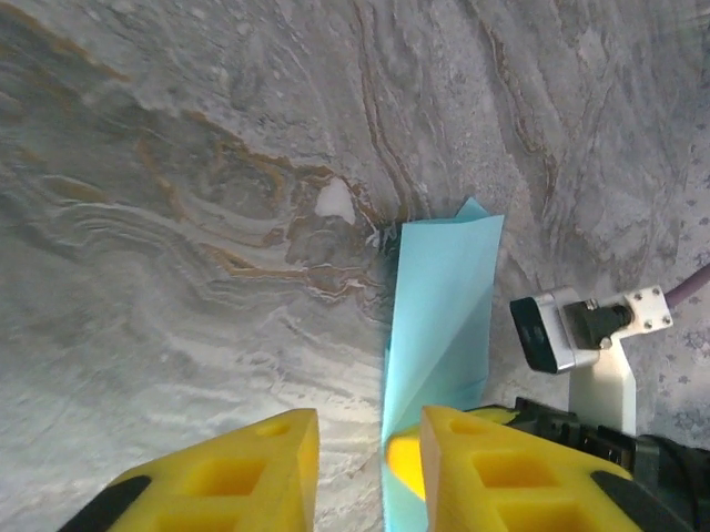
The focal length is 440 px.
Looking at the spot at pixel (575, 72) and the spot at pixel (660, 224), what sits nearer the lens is the spot at pixel (575, 72).
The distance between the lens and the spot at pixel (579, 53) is thirteen inches.
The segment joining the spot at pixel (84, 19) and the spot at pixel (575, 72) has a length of thirteen inches.
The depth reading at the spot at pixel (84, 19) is five inches.
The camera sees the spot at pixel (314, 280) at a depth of seven inches.
